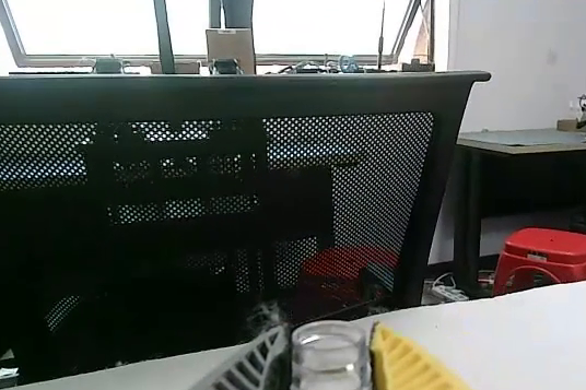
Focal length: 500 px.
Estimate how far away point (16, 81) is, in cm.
32.7
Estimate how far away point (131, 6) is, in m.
1.817
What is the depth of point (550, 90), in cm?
237.4
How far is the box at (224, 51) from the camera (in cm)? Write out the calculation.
Actual span ≈ 16.7 cm
Opposite edges: (207, 51), (253, 51)
Apparent span = 253 − 207 = 46 px
Distance from the camera = focal length × actual span ÷ apparent span = 500 × 16.7 ÷ 46 = 181.5 cm
